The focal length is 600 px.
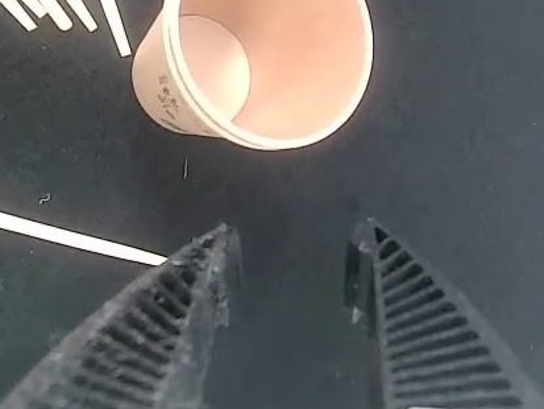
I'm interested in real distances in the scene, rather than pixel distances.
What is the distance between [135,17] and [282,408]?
20.6cm

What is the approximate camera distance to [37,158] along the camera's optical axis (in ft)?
0.834

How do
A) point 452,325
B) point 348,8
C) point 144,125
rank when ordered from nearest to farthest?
point 452,325 → point 348,8 → point 144,125

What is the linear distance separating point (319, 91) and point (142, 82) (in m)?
0.074

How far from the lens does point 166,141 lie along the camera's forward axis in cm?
27.9

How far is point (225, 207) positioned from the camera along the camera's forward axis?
0.966ft

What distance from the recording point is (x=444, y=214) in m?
0.361

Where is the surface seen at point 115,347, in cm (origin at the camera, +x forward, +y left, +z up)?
(9.8, 2.5, -2.3)

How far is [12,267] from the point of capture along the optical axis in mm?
252

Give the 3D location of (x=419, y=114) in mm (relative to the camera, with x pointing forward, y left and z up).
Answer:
(349, -87, 53)

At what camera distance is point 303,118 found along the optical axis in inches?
9.07

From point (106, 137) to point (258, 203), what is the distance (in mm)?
82

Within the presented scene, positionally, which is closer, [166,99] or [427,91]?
[166,99]

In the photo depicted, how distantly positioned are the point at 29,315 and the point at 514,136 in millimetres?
304

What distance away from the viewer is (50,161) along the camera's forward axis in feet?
0.841

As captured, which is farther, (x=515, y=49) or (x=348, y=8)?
(x=515, y=49)

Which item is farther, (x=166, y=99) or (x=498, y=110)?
(x=498, y=110)

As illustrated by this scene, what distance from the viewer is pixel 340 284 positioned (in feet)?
1.077

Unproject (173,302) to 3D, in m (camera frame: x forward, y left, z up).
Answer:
(0.110, 0.018, -0.018)

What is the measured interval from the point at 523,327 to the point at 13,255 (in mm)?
312

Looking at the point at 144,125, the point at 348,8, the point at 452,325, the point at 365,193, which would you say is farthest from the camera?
the point at 365,193

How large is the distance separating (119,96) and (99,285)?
8.4 centimetres

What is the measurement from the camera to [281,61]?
263 mm
